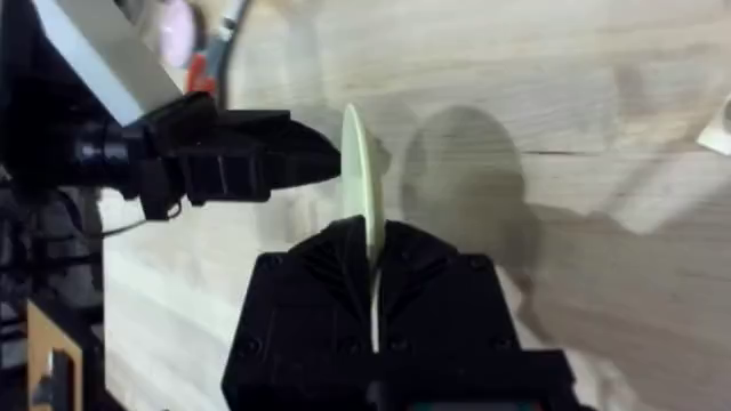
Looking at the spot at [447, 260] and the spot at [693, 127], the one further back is the spot at [693, 127].
